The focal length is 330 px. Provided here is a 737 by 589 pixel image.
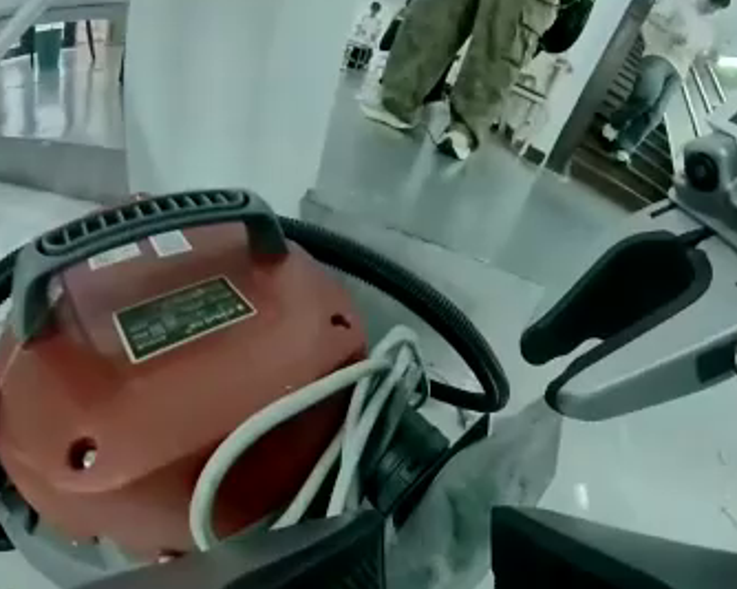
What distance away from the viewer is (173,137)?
405 millimetres

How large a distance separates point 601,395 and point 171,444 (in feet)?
0.528

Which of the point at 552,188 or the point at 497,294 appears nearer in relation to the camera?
the point at 497,294

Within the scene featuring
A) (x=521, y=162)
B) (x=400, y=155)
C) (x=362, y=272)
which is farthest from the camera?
(x=521, y=162)

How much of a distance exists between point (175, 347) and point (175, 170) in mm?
391

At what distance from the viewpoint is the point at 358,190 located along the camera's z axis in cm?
70.3

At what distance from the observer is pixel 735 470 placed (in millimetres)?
637

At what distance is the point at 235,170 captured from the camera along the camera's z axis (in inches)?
16.41

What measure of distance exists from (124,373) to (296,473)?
84mm

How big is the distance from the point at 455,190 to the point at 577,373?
85.2cm

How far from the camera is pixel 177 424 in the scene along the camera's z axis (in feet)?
0.362

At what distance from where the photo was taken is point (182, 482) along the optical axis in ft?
0.342

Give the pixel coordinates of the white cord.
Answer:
(237,440)

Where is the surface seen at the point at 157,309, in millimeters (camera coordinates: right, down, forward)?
(-102, 5, 154)

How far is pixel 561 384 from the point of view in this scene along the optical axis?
11.8cm

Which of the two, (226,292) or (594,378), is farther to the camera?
(226,292)

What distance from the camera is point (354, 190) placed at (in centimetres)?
69.5

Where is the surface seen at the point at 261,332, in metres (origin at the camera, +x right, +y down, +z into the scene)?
(-0.050, 0.016, 0.154)
